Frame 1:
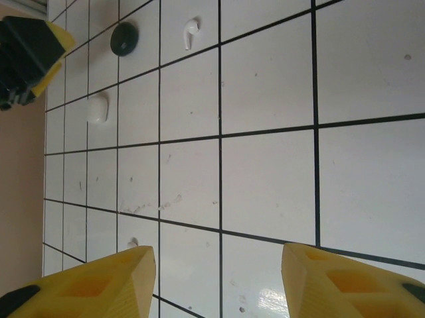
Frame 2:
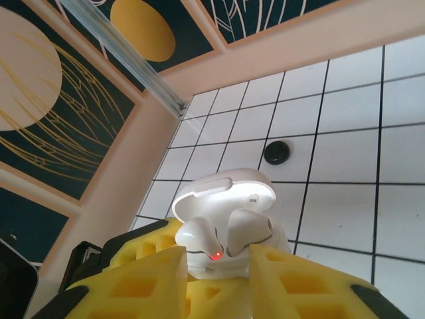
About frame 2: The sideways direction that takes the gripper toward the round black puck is right.
